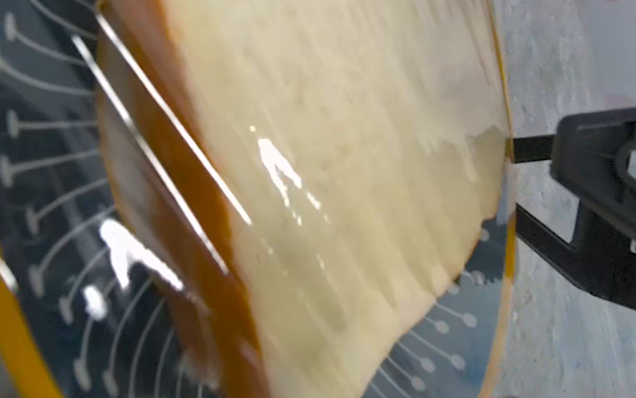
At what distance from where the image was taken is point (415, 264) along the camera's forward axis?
0.14 metres

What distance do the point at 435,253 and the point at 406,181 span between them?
0.02 metres

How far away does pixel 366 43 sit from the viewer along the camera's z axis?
0.436 ft

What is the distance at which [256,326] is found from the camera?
102mm

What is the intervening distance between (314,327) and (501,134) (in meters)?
0.11

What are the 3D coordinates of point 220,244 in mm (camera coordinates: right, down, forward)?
(-17, 7, 97)

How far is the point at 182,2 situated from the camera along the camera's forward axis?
0.09m

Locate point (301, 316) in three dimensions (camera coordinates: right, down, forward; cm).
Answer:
(-0.4, 2.0, 11.1)

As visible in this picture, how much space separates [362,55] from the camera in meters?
0.13

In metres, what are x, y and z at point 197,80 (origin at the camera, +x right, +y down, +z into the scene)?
(-0.021, -0.019, 0.093)

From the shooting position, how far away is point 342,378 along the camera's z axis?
12.1 centimetres

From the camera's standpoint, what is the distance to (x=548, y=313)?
1.188 ft

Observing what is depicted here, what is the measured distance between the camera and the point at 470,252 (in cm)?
17.6

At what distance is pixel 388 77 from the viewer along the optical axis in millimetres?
138

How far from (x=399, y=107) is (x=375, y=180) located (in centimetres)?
2.2
